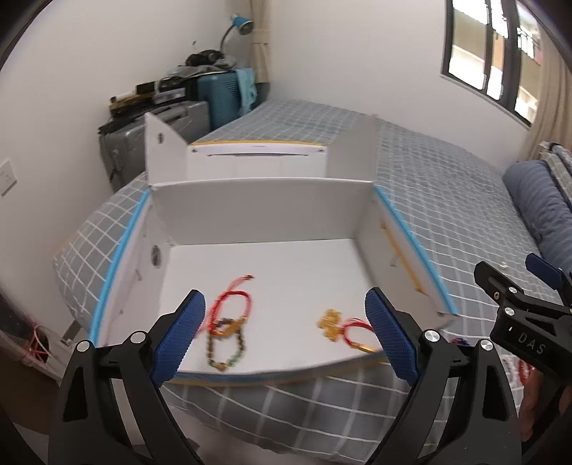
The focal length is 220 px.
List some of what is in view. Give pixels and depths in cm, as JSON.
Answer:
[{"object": "white cardboard box", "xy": [265, 211], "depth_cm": 32.6}]

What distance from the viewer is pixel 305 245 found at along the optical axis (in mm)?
374

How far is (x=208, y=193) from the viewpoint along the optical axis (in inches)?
11.39

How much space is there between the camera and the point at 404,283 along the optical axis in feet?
0.808

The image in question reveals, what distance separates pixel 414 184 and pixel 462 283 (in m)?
0.405

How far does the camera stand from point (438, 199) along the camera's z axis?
0.570 metres

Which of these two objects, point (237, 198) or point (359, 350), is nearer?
point (359, 350)

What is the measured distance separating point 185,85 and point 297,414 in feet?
3.734

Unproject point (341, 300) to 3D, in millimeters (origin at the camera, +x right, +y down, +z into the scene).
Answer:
(82, 94, 300)

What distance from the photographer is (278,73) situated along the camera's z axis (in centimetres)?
106.1

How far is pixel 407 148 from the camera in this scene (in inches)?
33.28

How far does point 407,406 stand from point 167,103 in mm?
1023

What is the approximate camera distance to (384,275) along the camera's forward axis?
0.297 meters

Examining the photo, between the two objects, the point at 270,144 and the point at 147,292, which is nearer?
the point at 147,292

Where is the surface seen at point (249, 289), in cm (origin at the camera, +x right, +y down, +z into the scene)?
(-5.0, 7.7, 30.4)

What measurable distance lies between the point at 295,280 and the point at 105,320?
0.255 m

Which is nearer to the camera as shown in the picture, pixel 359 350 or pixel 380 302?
pixel 380 302

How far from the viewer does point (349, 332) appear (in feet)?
0.869
